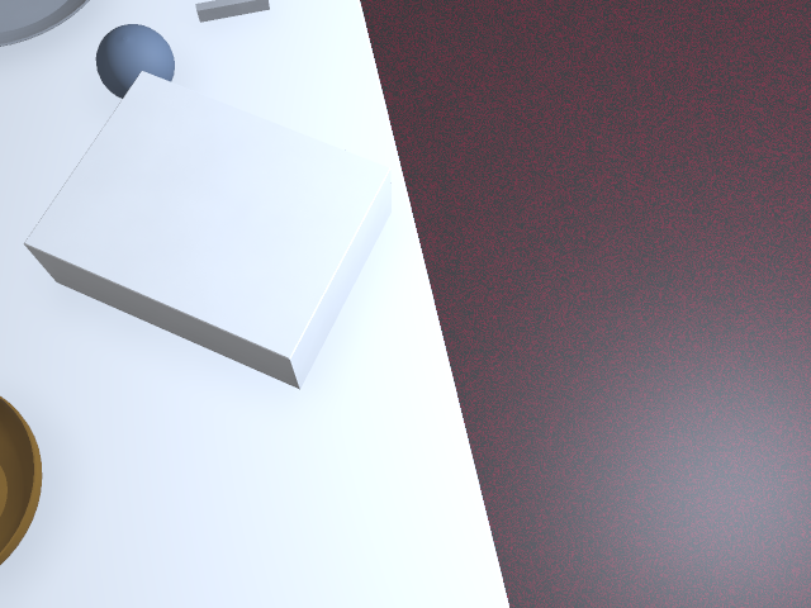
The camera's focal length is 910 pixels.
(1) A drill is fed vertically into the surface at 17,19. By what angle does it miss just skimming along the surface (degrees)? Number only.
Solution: 90
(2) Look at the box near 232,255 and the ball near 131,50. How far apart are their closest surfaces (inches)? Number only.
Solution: 0.3
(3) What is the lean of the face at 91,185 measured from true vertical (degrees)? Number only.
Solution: 90
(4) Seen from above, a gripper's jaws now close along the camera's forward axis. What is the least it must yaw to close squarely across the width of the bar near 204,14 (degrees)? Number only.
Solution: 14
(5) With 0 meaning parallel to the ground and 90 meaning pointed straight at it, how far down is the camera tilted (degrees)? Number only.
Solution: 67
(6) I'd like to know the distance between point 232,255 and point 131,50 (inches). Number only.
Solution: 8.8
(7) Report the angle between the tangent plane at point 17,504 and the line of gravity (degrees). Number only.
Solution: 61
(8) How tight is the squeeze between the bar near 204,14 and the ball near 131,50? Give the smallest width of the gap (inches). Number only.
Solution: 2.1
